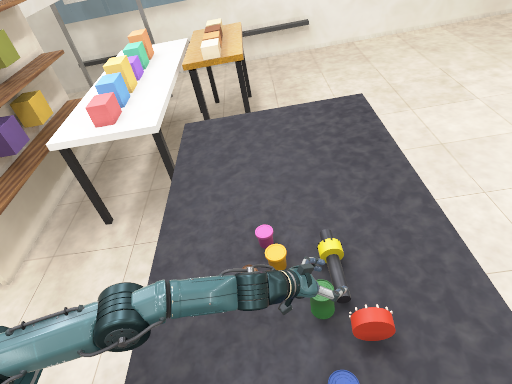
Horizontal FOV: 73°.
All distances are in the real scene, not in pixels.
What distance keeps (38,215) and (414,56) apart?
424.6 cm

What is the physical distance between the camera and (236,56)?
2748 millimetres

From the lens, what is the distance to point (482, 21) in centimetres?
457.3

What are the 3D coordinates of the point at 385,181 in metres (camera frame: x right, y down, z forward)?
(0.492, -0.040, 1.303)

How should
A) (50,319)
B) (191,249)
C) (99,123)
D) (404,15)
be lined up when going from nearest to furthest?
(50,319)
(191,249)
(99,123)
(404,15)

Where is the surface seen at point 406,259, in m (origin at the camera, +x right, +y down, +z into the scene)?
(0.451, 0.202, 1.026)

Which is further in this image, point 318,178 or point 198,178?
point 198,178

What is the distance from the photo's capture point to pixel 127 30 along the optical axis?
14.981 feet

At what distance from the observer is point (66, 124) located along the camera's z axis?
2286mm

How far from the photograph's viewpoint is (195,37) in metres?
3.331

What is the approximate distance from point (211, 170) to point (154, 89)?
4.209 feet

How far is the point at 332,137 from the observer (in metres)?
1.592

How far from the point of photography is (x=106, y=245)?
2.458m

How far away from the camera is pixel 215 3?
14.473ft

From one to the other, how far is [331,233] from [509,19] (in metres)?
5.143

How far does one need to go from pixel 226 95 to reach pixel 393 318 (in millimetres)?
3605

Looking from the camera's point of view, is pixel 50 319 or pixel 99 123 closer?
pixel 50 319

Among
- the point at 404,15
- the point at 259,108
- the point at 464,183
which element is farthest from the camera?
the point at 404,15

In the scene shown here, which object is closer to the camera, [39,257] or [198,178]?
[198,178]

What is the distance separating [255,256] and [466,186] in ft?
6.155

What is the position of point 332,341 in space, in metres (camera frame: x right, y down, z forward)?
(0.196, 0.382, 0.877)

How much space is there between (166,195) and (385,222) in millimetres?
2015

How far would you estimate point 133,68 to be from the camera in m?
2.652
